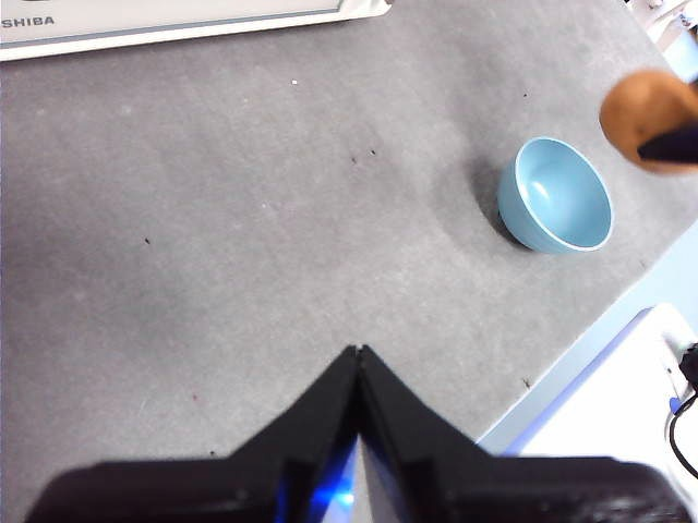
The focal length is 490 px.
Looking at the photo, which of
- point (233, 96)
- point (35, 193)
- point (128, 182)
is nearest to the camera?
point (35, 193)

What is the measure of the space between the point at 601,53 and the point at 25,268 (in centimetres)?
73.8

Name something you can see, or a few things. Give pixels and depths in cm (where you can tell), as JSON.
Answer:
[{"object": "bowl", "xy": [555, 196], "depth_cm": 52.0}, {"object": "potato", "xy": [644, 108]}, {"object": "dark grey table", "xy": [241, 240], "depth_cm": 37.1}]

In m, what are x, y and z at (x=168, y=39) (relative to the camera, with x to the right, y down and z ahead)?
(-0.142, -0.168, 0.375)

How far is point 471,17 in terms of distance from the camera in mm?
599

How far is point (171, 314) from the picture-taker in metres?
0.331

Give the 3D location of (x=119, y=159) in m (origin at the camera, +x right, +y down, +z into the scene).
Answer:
(-0.168, -0.073, 0.353)

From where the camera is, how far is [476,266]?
0.462m

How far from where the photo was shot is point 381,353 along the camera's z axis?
1.269 feet

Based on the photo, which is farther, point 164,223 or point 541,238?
point 541,238

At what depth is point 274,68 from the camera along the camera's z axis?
0.442 m

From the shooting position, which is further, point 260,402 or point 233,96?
point 233,96

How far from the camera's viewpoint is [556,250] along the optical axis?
45.8 centimetres

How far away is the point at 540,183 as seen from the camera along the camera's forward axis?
0.522 meters

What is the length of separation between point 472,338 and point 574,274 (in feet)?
0.530

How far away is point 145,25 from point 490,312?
0.358 m

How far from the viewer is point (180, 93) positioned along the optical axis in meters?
0.393

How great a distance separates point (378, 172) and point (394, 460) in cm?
39.2
